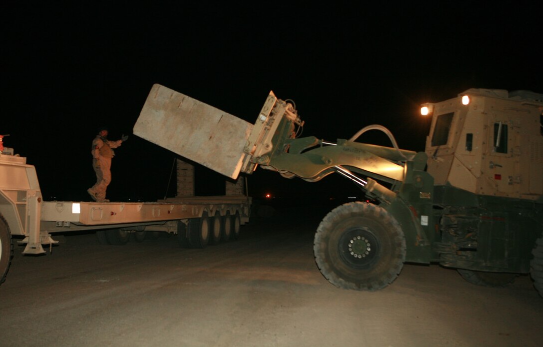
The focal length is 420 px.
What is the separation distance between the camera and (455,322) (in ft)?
19.5

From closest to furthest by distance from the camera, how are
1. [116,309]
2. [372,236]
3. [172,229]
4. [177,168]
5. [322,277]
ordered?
[116,309]
[372,236]
[322,277]
[172,229]
[177,168]

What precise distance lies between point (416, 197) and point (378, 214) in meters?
0.92

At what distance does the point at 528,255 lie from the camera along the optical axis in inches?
289

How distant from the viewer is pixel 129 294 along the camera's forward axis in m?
6.98

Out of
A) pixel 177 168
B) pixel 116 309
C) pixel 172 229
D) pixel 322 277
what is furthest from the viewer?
pixel 177 168

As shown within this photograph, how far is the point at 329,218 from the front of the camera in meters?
7.47

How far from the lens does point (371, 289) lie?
722 centimetres

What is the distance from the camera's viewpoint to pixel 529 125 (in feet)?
25.9

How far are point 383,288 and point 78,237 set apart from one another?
12.3 metres

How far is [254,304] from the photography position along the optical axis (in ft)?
21.4

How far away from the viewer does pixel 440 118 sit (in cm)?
847

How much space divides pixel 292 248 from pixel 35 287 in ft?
25.4

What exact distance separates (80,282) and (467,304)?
686 cm

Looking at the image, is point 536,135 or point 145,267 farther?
point 145,267

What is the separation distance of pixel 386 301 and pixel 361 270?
0.65 m

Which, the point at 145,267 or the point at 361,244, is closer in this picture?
the point at 361,244

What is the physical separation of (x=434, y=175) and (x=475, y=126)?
3.79 feet

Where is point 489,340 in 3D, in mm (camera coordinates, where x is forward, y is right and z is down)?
(5292, 2728, 2086)

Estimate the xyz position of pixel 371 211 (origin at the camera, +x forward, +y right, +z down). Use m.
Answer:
(7.36, 1.75, 0.66)

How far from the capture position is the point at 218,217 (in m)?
15.0

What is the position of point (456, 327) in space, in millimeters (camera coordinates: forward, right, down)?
(5741, 2511, 2087)

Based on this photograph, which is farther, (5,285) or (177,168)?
(177,168)
